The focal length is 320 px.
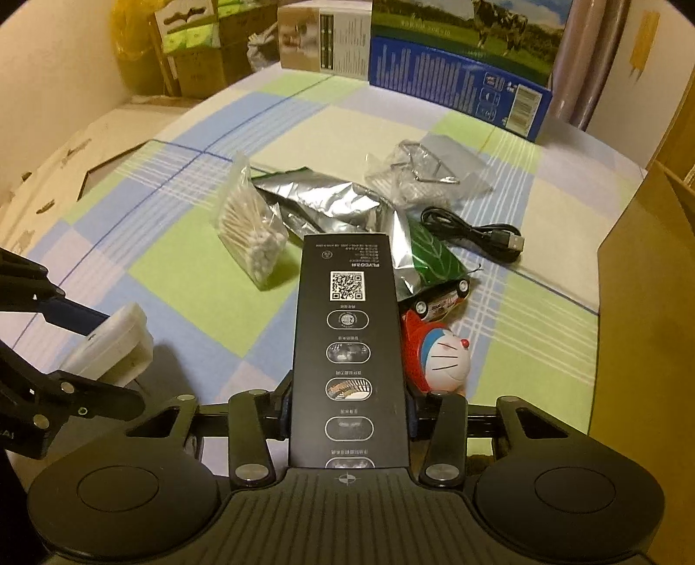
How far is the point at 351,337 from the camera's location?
116 mm

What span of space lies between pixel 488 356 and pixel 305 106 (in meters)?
0.394

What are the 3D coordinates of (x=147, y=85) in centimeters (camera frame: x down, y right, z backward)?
(-102.2, -94.2, -106.6)

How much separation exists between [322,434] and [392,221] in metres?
0.164

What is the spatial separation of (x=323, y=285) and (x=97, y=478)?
0.103m

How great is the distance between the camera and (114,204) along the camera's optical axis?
11.51 inches

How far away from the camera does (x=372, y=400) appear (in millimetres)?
102

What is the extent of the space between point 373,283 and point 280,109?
1.253 feet

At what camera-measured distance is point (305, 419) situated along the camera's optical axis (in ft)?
0.324

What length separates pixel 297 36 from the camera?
0.417 m

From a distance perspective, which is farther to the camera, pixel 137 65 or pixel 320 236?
pixel 137 65

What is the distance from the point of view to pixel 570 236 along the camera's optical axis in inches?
10.99

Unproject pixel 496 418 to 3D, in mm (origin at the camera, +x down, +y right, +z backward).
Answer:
(33, 43, -81)

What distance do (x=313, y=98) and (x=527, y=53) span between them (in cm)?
31.3

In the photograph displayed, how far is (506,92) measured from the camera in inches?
13.37

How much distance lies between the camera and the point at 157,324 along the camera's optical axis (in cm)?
21.5

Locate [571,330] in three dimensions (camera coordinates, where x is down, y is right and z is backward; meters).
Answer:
(0.023, 0.186, -0.223)

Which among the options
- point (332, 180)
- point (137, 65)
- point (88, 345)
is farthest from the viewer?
point (137, 65)

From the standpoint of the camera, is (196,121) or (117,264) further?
(196,121)

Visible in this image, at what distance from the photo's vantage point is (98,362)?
0.119 m

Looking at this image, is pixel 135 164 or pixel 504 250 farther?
pixel 135 164

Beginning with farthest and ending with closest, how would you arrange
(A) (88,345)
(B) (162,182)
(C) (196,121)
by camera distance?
(C) (196,121) → (B) (162,182) → (A) (88,345)

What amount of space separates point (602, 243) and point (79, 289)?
52.1 cm
